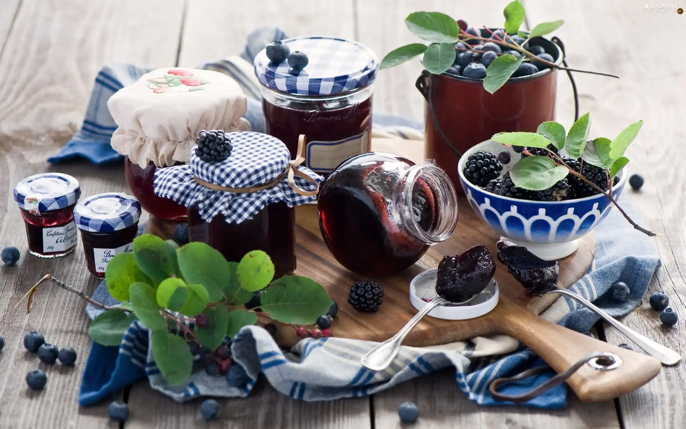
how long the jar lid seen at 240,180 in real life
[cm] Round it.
roughly 11 centimetres

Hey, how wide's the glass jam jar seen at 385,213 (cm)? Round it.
roughly 8 centimetres

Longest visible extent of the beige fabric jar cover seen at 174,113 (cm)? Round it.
roughly 9 centimetres

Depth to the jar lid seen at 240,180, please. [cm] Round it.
roughly 81 centimetres

